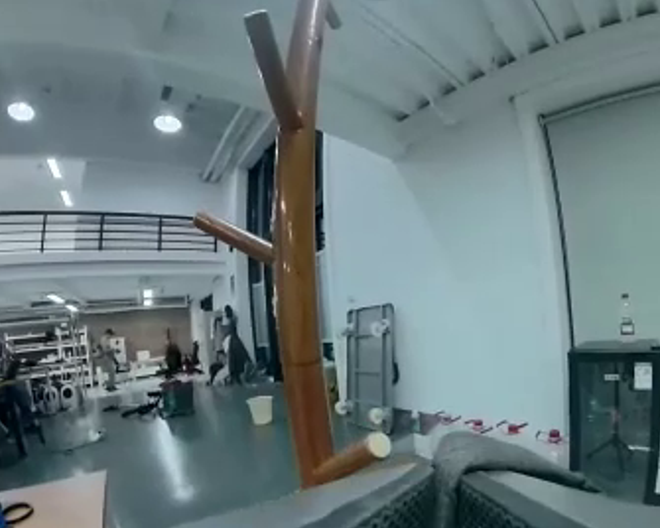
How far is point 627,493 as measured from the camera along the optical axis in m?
0.557

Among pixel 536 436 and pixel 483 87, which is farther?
pixel 483 87

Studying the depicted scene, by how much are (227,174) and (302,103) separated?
6403 millimetres

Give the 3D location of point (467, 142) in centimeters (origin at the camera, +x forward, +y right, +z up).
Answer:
(208.6, 97.9, 97.3)

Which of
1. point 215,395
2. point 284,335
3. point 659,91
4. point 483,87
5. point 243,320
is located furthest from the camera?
point 243,320

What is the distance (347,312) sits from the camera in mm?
3093

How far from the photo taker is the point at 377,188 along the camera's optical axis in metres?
2.885

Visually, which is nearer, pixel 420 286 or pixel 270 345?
pixel 420 286

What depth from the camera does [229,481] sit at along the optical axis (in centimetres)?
179.0

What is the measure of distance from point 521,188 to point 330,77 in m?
1.587

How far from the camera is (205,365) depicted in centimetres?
544.0

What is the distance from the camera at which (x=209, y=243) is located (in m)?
5.881

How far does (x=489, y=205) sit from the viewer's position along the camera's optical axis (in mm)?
1876

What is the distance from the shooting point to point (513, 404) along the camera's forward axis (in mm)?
1512

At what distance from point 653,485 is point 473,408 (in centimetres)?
131.2

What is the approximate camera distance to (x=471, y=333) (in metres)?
1.866

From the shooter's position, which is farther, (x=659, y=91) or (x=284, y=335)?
(x=659, y=91)

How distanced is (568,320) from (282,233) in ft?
6.309

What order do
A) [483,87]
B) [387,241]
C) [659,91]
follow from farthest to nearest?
[387,241]
[483,87]
[659,91]

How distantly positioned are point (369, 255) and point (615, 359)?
7.558 ft

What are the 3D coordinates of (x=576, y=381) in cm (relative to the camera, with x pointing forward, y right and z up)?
(84.9, 97.1, -45.8)

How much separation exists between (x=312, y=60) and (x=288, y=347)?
0.852ft

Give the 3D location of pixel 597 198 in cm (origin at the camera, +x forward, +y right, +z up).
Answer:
(138.6, 162.0, 51.9)
